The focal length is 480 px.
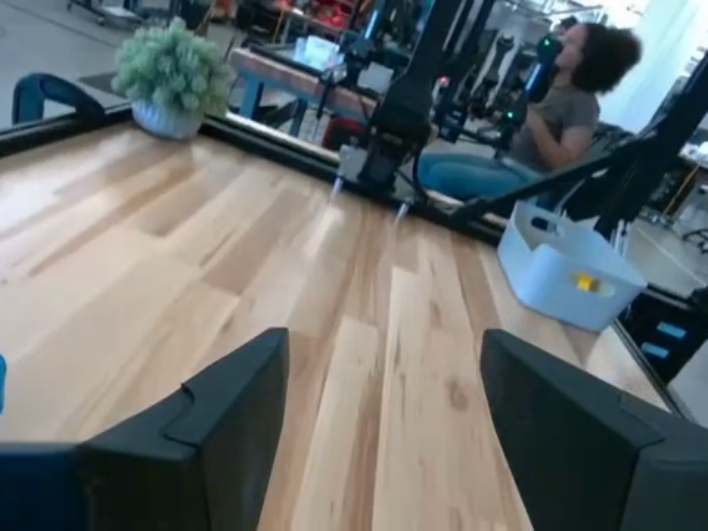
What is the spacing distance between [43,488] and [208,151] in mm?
700

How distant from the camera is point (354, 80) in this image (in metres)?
1.756

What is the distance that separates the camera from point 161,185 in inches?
21.13

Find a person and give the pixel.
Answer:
[568,103]

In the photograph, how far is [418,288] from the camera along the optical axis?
0.541 m

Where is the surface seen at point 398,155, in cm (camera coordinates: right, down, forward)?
(6.8, -16.8, 73.2)

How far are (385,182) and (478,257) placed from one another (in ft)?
0.601

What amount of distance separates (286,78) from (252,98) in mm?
152

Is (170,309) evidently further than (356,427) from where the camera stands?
Yes

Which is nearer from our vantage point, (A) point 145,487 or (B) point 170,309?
(A) point 145,487

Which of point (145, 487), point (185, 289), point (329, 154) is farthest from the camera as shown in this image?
point (329, 154)

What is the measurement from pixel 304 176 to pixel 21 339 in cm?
50.1

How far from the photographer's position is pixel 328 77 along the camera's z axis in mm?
1682

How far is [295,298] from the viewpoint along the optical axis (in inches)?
17.14

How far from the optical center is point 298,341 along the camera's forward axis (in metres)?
0.383

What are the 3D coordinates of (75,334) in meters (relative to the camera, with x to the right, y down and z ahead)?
(-0.182, 0.045, 0.308)

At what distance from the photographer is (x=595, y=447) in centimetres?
6.8

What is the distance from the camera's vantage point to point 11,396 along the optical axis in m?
0.254
